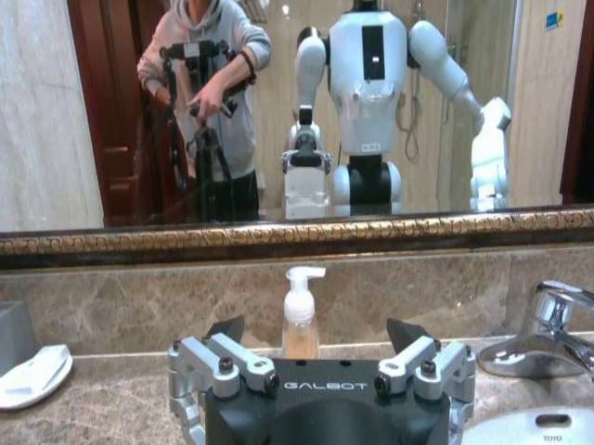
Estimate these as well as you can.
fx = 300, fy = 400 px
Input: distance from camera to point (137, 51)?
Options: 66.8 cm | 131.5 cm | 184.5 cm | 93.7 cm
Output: 131.5 cm
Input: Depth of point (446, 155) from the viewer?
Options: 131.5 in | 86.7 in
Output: 86.7 in
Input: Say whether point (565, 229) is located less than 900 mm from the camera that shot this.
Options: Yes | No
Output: Yes
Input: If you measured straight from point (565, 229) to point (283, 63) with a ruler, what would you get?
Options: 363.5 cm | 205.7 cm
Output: 205.7 cm
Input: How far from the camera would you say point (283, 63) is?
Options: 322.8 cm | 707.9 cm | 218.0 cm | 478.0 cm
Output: 218.0 cm
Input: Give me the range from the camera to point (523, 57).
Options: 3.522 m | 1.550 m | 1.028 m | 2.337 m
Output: 1.550 m
